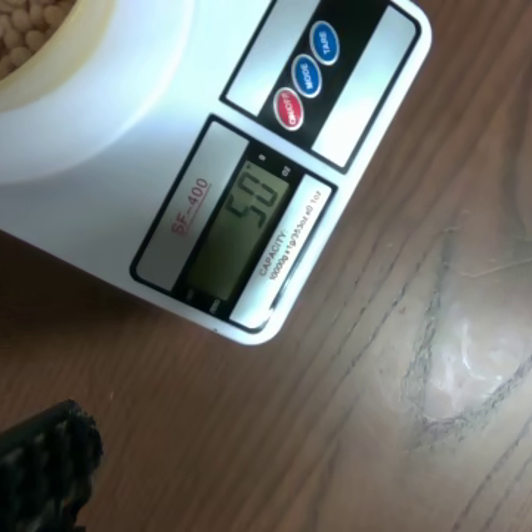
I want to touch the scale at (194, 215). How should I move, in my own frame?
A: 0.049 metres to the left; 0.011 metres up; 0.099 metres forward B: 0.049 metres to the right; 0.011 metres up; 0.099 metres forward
A
